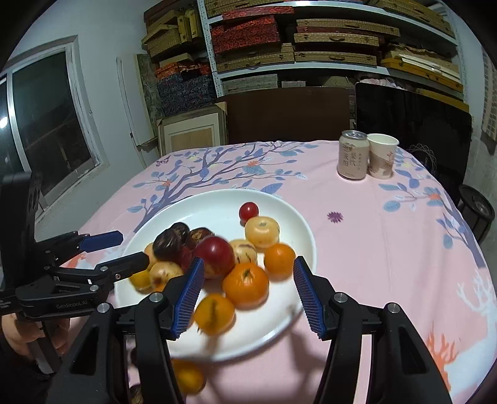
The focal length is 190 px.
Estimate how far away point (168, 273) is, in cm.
18.8
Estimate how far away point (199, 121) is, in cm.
126.7
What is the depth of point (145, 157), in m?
1.418
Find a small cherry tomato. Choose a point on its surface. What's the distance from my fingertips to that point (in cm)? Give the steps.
Where the fingertips would meet: pixel (251, 264), depth ≈ 12.9 cm
Small cherry tomato: pixel (248, 210), depth ≈ 27.1 cm
Forward = object depth - fingertip depth = 27.1 - 12.9 = 14.2 cm
Right of the fingertips ≈ -0.3 cm
Down from the fingertips ≈ -3.8 cm
Total distance = sqrt(forward^2 + right^2 + down^2) = sqrt(14.2^2 + (-0.3)^2 + (-3.8)^2) = 14.7 cm
